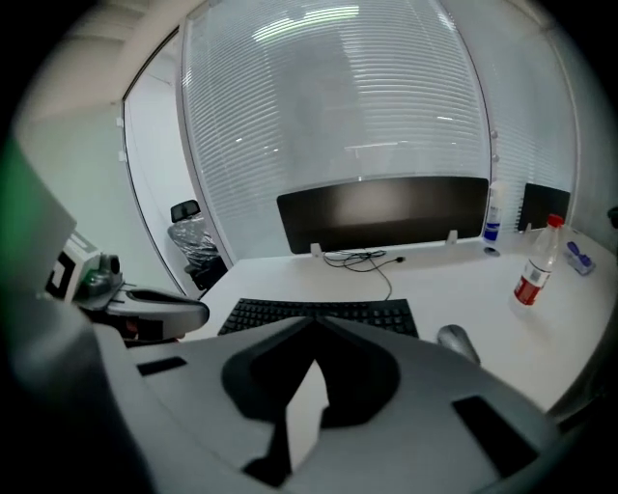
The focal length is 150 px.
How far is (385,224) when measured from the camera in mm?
464

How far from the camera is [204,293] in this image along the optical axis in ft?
5.201

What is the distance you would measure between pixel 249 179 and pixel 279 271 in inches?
15.13

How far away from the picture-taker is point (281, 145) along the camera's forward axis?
1.473ft

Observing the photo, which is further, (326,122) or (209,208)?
(209,208)

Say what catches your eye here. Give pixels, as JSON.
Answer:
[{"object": "keyboard", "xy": [318, 314]}]

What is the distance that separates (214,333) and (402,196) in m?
0.683

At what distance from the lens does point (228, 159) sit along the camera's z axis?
502mm

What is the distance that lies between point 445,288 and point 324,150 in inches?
21.48

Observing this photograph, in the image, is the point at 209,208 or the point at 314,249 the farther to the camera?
the point at 209,208

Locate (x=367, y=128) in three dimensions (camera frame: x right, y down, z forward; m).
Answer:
(0.176, -0.377, 0.373)

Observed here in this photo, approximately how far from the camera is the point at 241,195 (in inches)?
22.20

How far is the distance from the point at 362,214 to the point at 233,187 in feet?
1.761

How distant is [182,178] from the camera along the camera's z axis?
138.8cm

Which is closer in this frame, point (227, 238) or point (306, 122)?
point (306, 122)

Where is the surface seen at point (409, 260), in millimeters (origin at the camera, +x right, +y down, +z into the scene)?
(319, 47, 422)

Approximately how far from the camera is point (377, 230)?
47.9 cm

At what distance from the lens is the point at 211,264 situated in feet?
4.502
